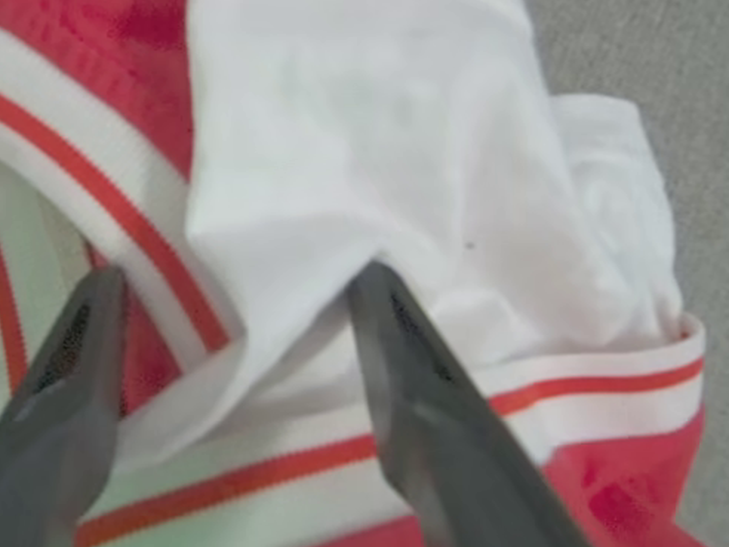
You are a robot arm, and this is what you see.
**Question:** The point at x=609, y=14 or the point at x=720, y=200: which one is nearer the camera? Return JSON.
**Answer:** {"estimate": "point at x=609, y=14"}

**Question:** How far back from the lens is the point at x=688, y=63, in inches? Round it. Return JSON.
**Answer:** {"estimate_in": 9}

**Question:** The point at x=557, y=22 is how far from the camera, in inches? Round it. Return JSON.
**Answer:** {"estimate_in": 8}

